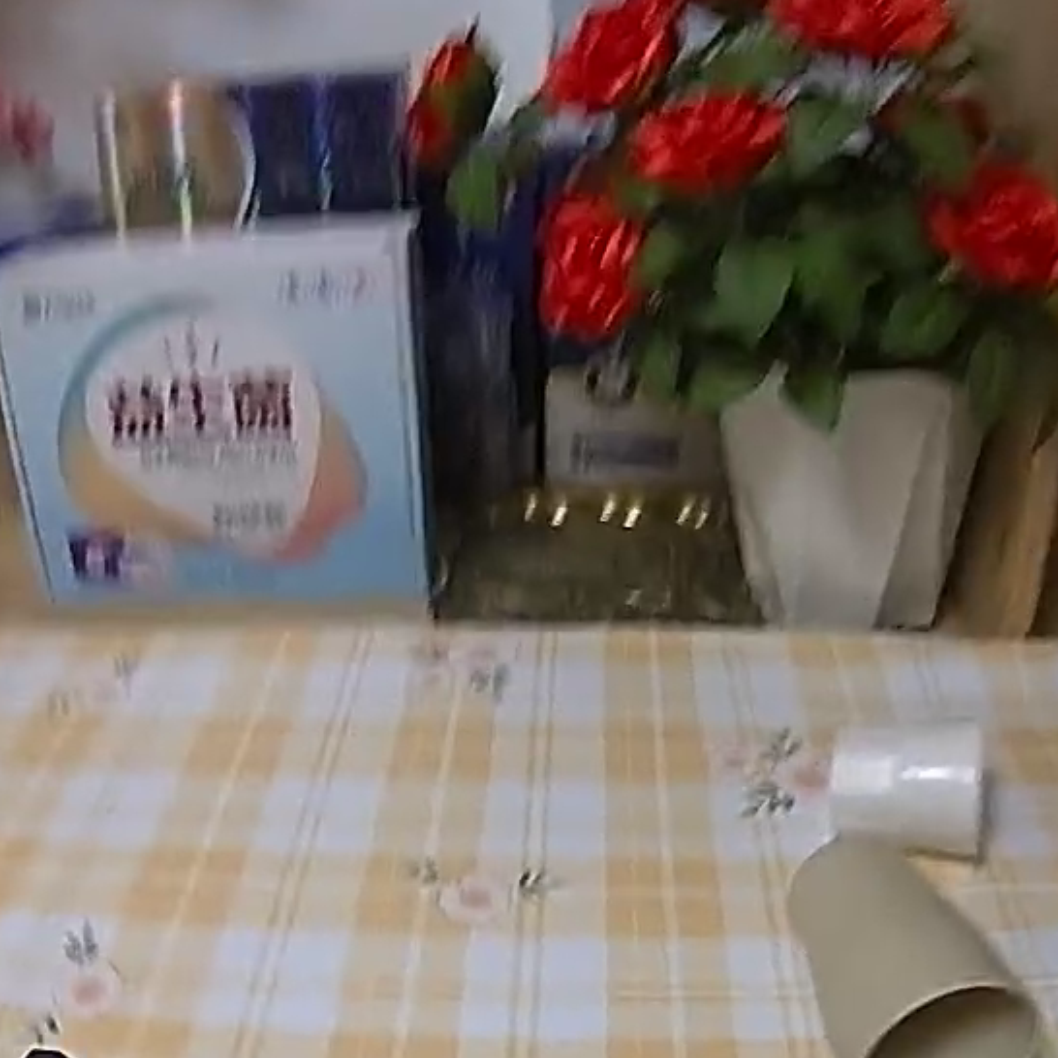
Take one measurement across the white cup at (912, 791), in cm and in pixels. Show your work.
True size ≈ 7.2 cm
Endpoints: (824, 791), (991, 791)
Apparent size = 991 − 824 = 167 px
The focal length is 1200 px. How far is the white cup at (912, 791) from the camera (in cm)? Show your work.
Depth = focal length × true size / apparent size = 1200 × 7.2 / 167 = 51.7 cm
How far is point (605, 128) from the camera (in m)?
0.526
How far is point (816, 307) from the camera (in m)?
0.493
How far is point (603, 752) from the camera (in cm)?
59.0
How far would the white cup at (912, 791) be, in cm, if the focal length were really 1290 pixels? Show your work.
Depth = focal length × true size / apparent size = 1290 × 7.2 / 167 = 55.6 cm
